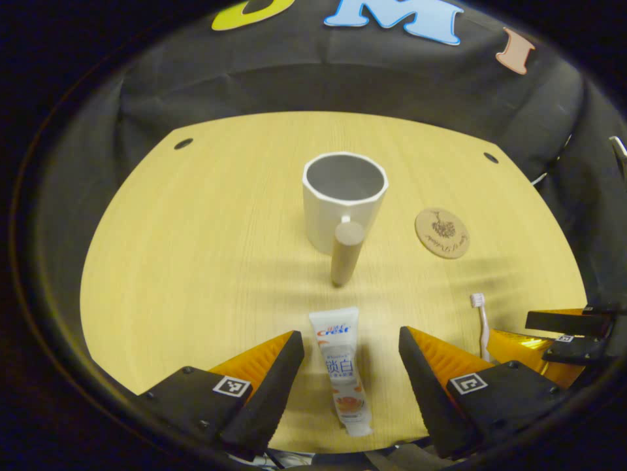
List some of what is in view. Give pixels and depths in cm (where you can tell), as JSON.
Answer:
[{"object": "toothbrush", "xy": [484, 335], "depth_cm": 16.9}, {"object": "white cup", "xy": [343, 195]}, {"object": "wooden desktop", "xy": [194, 262], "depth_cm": 25.5}, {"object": "white toothpaste tube", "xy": [341, 371]}, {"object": "wooden handle", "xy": [345, 252]}]

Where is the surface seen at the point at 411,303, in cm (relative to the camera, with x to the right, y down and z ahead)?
(11.3, 9.2, 21.7)

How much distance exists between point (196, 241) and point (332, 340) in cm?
23.8

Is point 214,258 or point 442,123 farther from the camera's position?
point 442,123

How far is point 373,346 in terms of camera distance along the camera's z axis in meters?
0.189

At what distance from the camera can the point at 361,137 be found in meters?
0.445

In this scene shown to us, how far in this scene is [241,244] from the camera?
0.889ft

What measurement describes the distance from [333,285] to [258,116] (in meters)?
0.604

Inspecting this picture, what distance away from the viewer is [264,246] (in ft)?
0.884

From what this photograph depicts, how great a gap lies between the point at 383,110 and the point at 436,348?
0.673 metres

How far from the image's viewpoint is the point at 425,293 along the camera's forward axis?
22.3 cm

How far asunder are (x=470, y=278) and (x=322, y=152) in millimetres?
378

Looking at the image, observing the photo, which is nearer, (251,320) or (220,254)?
(251,320)

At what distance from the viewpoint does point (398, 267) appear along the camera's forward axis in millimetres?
247

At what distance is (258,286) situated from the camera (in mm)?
235

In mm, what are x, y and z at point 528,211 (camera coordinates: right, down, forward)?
(532, -78, 310)

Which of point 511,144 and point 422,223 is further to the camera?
point 511,144

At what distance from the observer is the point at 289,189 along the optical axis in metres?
0.334
